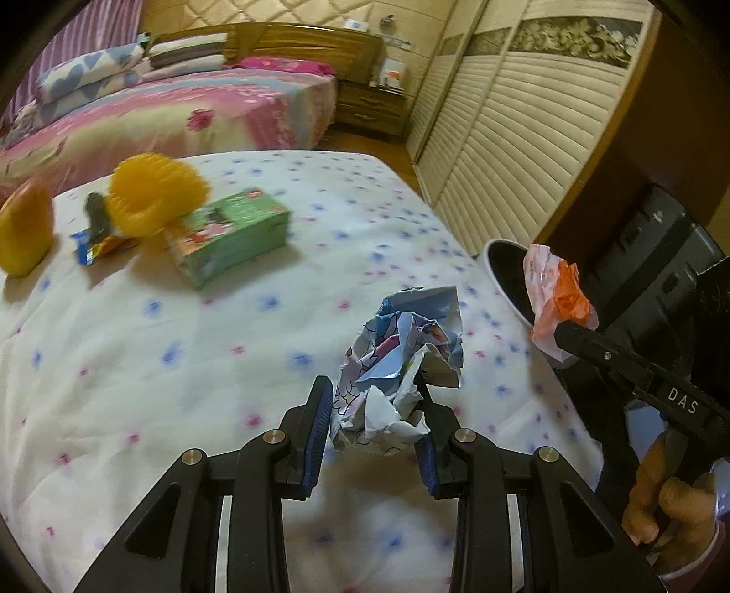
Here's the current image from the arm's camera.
3D dist point <465, 273> to point <377, 120> (meters):
1.78
point <337, 419> camera distance (meters):
0.10
point <465, 273> depth (from camera) (meters):
0.26
camera range to point <333, 521> (meters):
0.11
farther from viewpoint point <517, 331> vs point <377, 120>:
point <377, 120>
point <354, 225> distance from point <317, 515> (meters):
0.23
distance from camera to point <317, 515> (meters):
0.11
